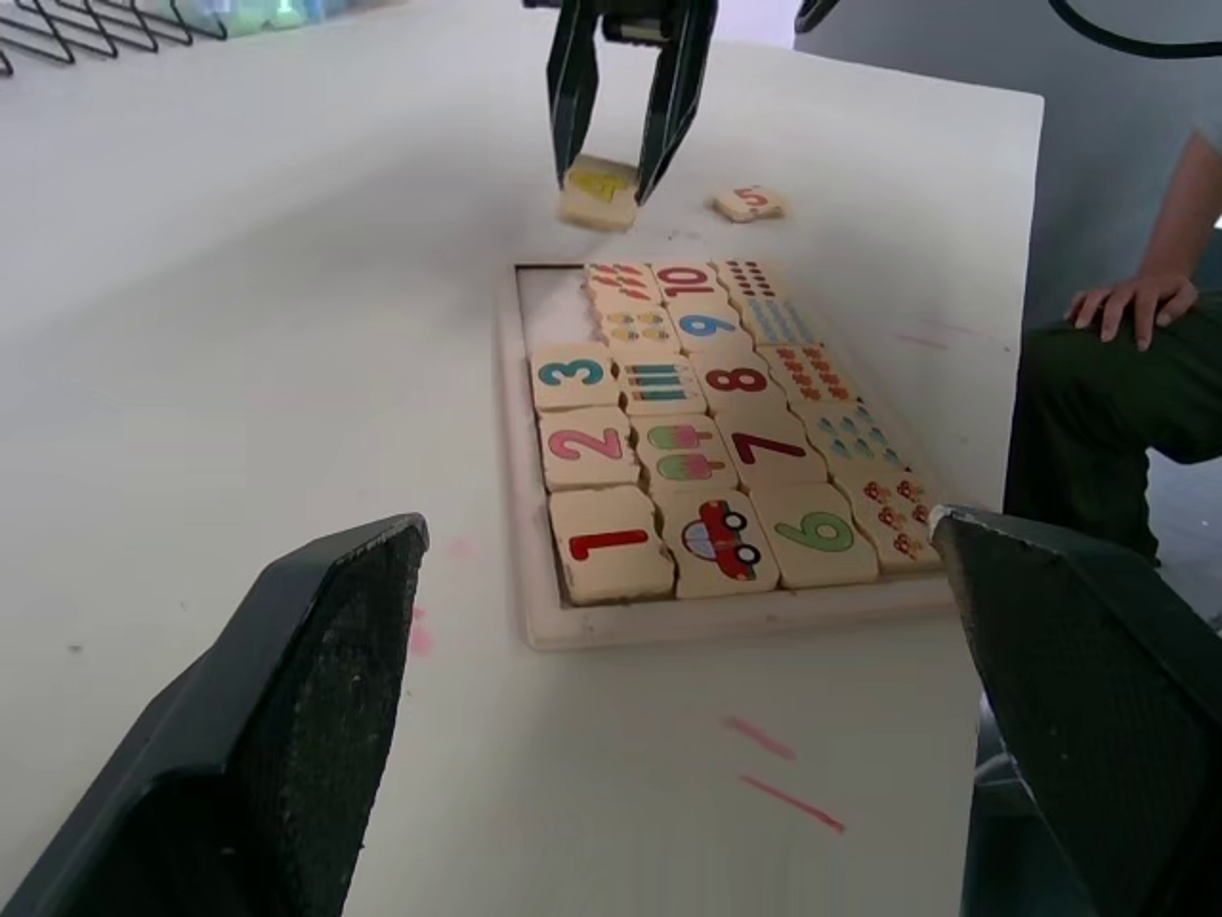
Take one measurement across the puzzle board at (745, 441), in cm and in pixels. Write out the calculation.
Physical span: about 13.3 cm
Opposite edges: (504, 460), (906, 429)
Span in pixels = sqrt((906 - 504)^2 + (460 - 429)^2) = 403 px
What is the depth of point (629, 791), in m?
0.15
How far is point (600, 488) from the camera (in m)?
0.21
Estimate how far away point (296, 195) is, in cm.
35.5
